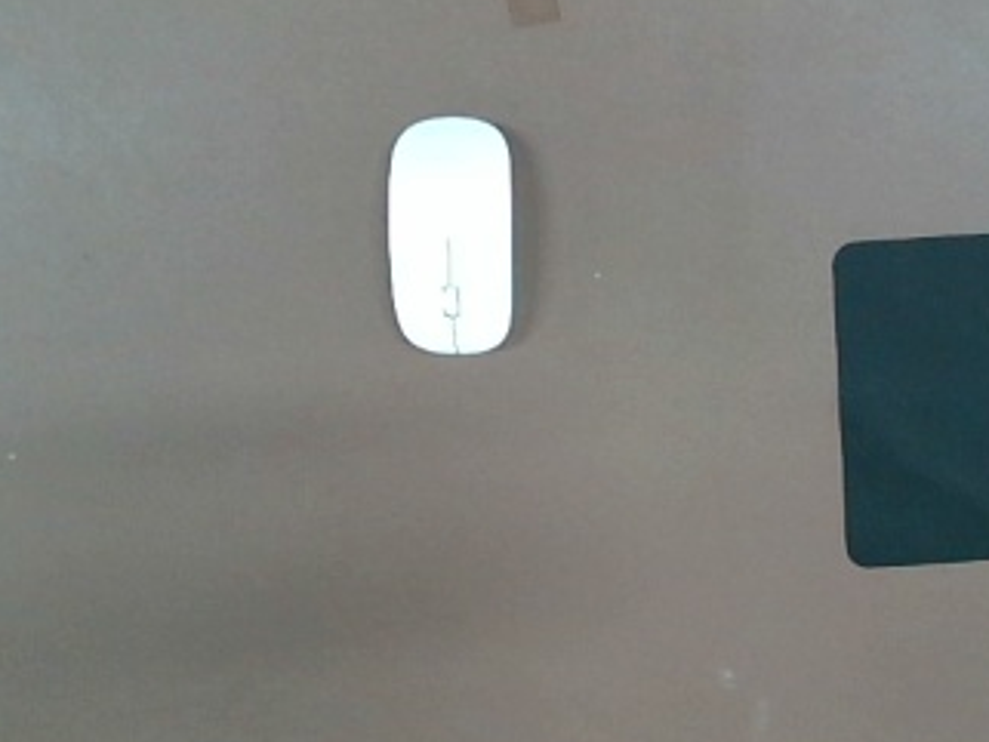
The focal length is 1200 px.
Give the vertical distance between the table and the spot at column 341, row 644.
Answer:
Its height is 0.0 centimetres.
